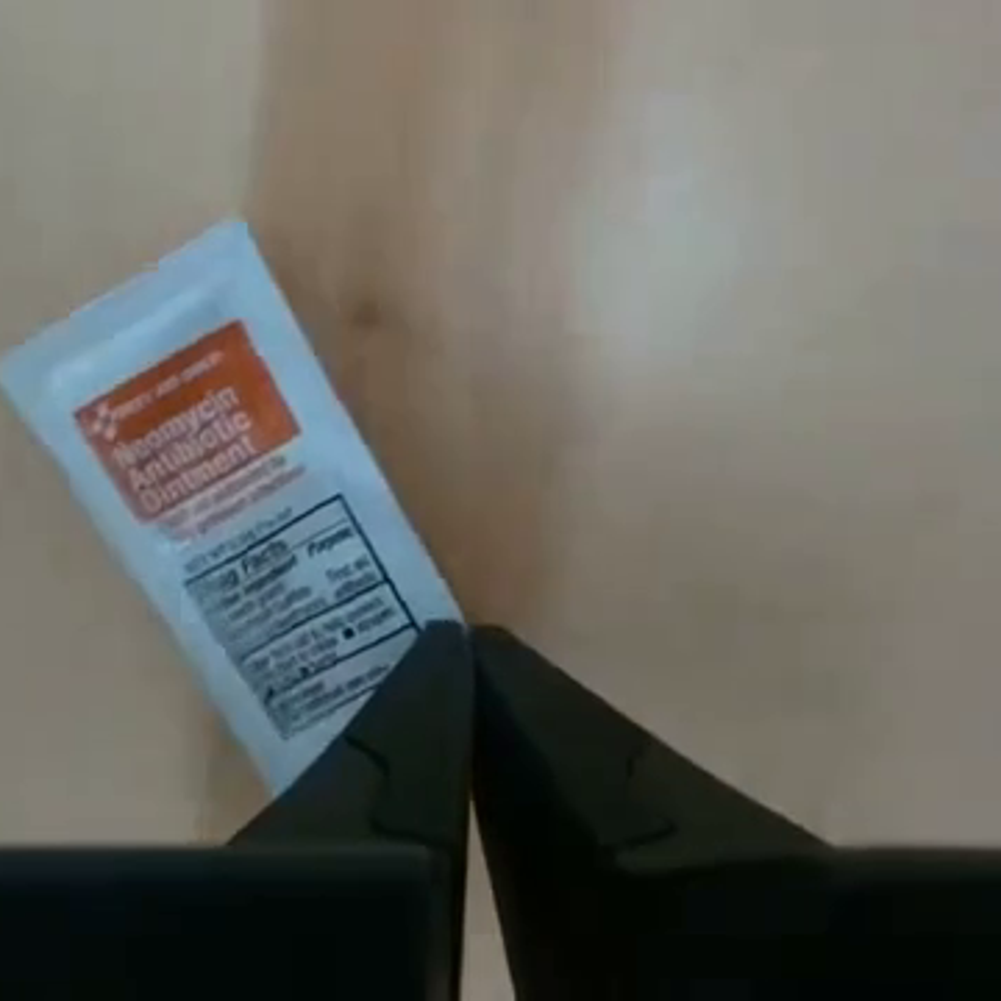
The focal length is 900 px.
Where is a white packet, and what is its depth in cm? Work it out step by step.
Pixel: (337, 682)
Edge pixels: (138, 577), (358, 436)
Apparent size = sqrt((358 - 138)^2 + (577 - 436)^2) = 261 px
Physical size: about 3.1 cm
Distance = focal length * physical size / apparent size = 900 * 3.1 / 261 = 10.7 cm
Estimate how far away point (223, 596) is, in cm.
10.7
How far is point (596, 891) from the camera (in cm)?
6.1
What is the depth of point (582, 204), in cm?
10.5
